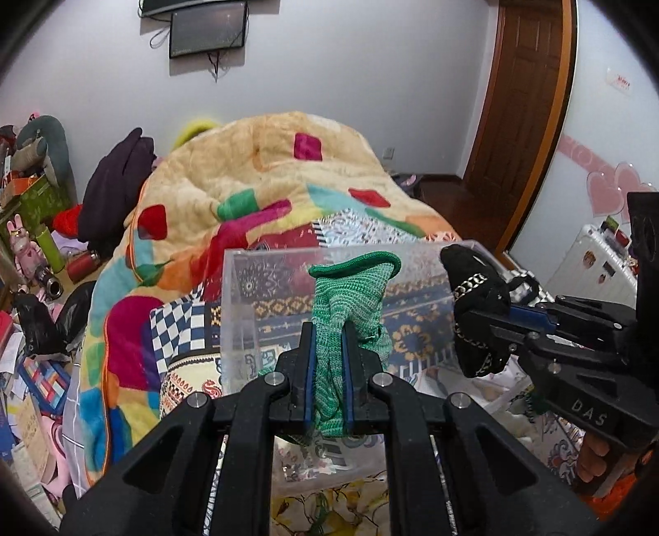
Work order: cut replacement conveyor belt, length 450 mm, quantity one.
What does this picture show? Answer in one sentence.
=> Black gripper jaws hold a green knitted item over a clear plastic container, with a colourful blanket and a cluttered room behind.
Which lies at a shorter distance from the camera: the colourful patchwork quilt at (246, 185) or the black sock at (477, 305)?
=> the black sock
Estimate how far from the lens the point at (139, 142) is.
=> around 596 millimeters
How much distance separates the camera from the green knitted sock at (350, 292)?
=> around 129 millimeters
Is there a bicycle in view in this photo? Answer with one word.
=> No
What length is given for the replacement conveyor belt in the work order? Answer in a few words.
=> 450 mm
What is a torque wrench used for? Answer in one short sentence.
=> It tightens a bolt or nut to a set torque.
Guess how far the point at (465, 190) is from the lens.
=> around 2064 millimeters
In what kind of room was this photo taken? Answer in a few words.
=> A cluttered bedroom
